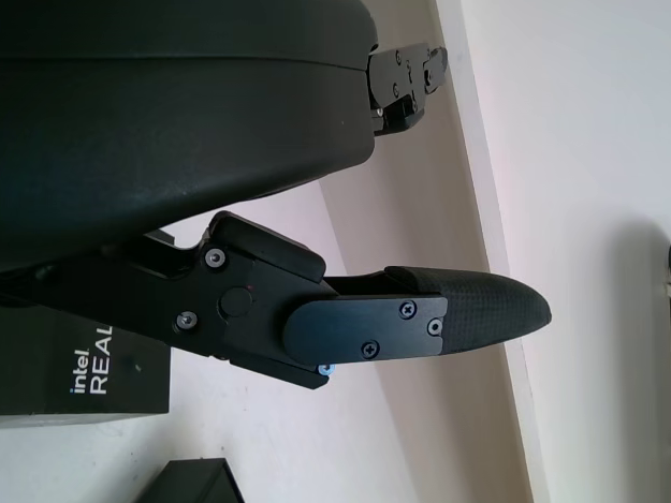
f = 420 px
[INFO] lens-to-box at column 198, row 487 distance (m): 0.19
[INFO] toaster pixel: No toaster in this image.
